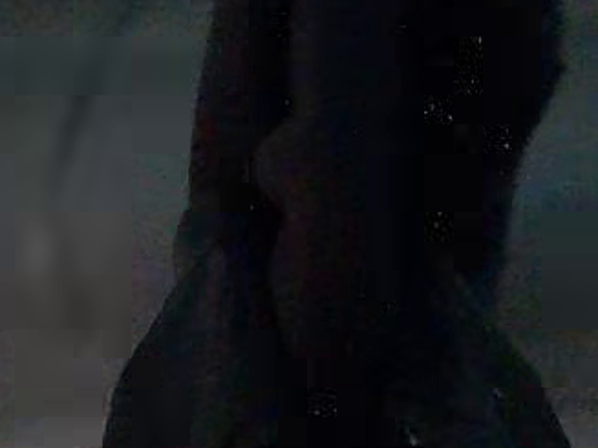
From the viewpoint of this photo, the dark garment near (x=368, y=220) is 6 cm away.
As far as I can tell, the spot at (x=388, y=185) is 6 cm from the camera.
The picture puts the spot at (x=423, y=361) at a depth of 6 cm.
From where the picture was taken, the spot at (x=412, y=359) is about 6 cm away.
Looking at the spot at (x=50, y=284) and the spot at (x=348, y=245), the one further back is the spot at (x=50, y=284).
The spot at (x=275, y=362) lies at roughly 6 cm from the camera.
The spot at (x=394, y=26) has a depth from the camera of 7 cm.
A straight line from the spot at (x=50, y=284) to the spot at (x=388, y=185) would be 54 cm long.
